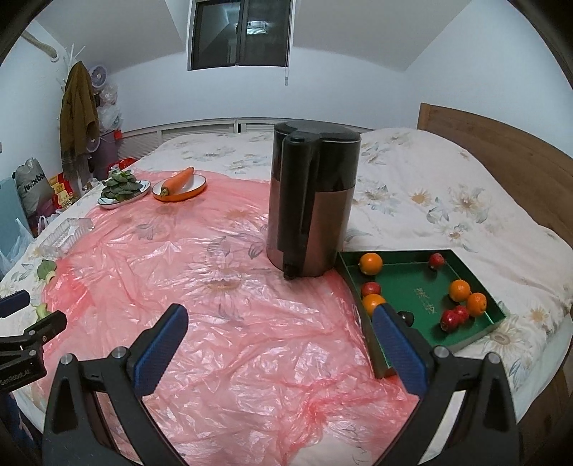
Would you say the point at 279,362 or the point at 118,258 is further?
the point at 118,258

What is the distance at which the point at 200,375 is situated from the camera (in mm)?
190

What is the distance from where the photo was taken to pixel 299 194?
0.773 ft

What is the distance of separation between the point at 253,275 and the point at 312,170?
18.6 cm

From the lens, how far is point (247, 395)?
0.18m

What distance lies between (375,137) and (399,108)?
118.6 centimetres

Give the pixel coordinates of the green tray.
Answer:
(495, 310)

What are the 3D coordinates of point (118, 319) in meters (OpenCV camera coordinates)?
(-0.227, 0.111, 0.232)

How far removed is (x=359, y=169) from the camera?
84.6 centimetres

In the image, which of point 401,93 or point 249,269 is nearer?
point 249,269

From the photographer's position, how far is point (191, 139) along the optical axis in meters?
1.22

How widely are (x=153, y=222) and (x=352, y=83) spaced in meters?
2.07

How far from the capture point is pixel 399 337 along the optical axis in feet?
0.24

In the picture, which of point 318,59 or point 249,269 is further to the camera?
point 318,59

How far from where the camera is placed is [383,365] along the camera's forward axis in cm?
19.5

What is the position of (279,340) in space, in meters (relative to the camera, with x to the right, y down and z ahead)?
(-0.001, 0.115, 0.236)

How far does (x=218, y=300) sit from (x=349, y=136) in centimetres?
28.6

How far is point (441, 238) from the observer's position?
461 mm

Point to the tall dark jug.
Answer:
(311, 200)
